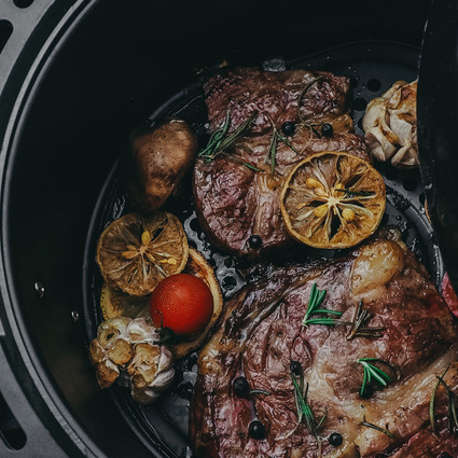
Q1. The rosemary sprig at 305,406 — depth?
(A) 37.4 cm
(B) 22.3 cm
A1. A

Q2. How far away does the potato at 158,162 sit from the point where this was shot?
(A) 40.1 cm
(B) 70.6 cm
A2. A

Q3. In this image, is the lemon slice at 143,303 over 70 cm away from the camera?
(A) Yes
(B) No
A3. B

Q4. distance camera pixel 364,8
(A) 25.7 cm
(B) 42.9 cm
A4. B

